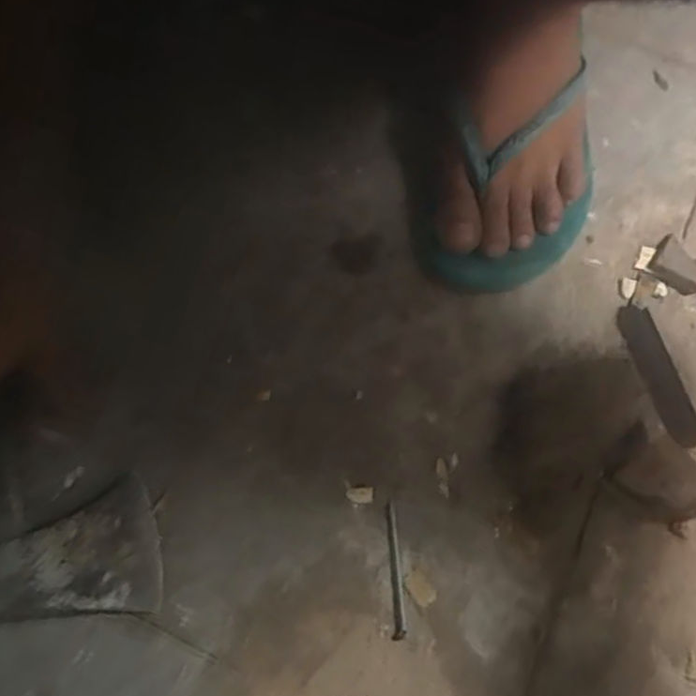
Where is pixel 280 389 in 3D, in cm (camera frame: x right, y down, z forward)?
(-4.3, 2.6, 42.6)

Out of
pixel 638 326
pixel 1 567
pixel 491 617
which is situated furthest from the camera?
pixel 638 326

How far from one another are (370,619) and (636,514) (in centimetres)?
17.2

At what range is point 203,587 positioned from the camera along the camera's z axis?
38.7 centimetres

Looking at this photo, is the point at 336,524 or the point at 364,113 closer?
the point at 336,524

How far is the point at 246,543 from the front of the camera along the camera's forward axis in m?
0.395

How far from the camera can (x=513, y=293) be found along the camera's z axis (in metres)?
0.459

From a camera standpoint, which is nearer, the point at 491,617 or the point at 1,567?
the point at 1,567

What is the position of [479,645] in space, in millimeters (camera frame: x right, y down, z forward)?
(74, 169, 399)

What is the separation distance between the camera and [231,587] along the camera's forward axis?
0.389m

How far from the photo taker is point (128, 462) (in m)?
0.399

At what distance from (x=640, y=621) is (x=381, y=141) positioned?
13.27 inches

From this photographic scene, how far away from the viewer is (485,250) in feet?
1.461

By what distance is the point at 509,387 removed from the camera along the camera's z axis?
0.441 m

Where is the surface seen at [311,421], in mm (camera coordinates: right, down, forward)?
(-23, 45, 422)

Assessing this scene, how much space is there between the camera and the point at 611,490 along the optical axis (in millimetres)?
431

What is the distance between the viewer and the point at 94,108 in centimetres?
40.6

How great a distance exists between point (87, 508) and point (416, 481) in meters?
0.195

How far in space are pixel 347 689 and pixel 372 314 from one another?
0.221 metres

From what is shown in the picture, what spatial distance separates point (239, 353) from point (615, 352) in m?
0.242

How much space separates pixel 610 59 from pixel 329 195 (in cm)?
23.6

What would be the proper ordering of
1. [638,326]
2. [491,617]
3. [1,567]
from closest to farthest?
1. [1,567]
2. [491,617]
3. [638,326]

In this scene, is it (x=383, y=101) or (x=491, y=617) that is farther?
(x=383, y=101)
